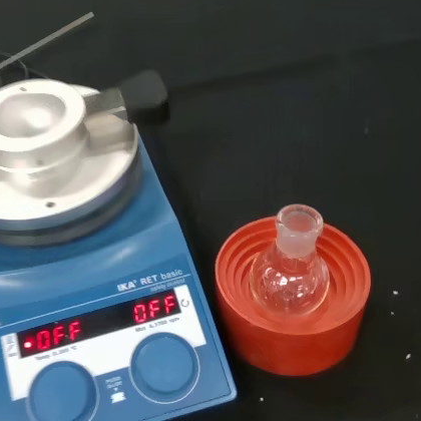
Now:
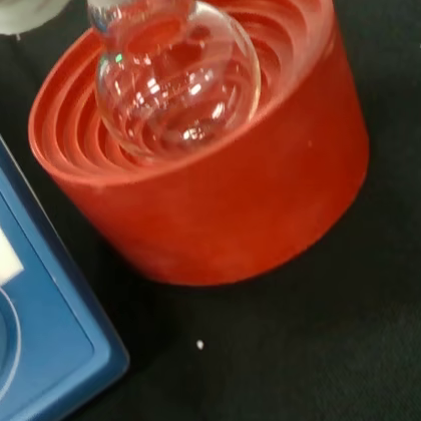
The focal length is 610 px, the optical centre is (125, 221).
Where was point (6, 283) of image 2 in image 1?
[196, 347]
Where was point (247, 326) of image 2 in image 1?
[284, 398]
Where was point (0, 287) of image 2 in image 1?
[194, 348]
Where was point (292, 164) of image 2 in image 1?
[331, 344]
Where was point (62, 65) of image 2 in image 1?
[233, 238]
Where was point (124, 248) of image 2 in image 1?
[239, 342]
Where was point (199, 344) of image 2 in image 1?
[261, 399]
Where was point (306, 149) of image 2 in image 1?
[338, 340]
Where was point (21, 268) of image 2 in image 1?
[205, 342]
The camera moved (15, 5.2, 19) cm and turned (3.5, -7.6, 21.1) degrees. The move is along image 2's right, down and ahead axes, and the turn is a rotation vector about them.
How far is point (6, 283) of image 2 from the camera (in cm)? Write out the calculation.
Match in image 1: (196, 347)
Lens distortion: small
Without the rotation = (196, 347) rotated by (-3.5, 7.6, -21.1) degrees = (329, 339)
Parallax in x = 329 - 6 = 323 px
Pixels from centre = 329 - 125 = 204 px
Depth = (focal length · move right - pixels from centre · move ahead) / parallax = (610 · 15 - 204 · 19) / 323 = (9150 - 3876) / 323 = 5274 / 323 = 16.3 cm
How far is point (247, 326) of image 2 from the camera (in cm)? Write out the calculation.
Match in image 1: (284, 398)
Lens distortion: small
Without the rotation = (284, 398) rotated by (-3.5, 7.6, -21.1) degrees = (441, 359)
Parallax in x = 441 - 247 = 194 px
Pixels from centre = 441 - 125 = 316 px
Depth = (focal length · move right - pixels from centre · move ahead) / parallax = (610 · 15 - 316 · 19) / 194 = (9150 - 6004) / 194 = 3146 / 194 = 16.2 cm
